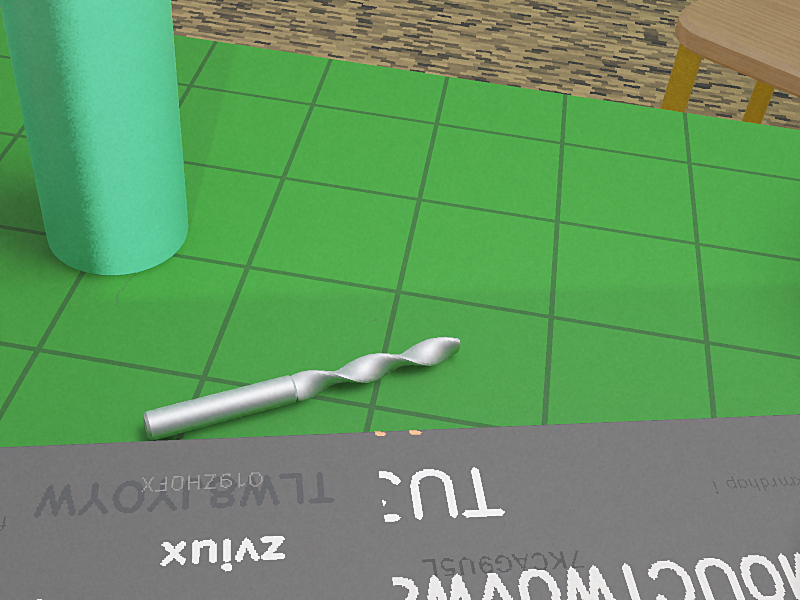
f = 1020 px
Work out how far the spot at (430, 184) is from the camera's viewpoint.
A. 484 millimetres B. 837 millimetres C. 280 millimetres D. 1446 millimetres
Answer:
C
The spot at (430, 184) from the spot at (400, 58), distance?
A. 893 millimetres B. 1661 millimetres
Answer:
B
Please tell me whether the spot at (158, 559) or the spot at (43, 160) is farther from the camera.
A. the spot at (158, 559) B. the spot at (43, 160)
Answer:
B
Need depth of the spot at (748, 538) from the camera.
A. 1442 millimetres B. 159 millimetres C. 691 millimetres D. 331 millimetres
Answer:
B
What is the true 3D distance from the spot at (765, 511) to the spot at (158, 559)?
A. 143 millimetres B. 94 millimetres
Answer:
B
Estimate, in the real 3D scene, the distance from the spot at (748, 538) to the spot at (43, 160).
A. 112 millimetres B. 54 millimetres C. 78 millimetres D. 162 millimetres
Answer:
D
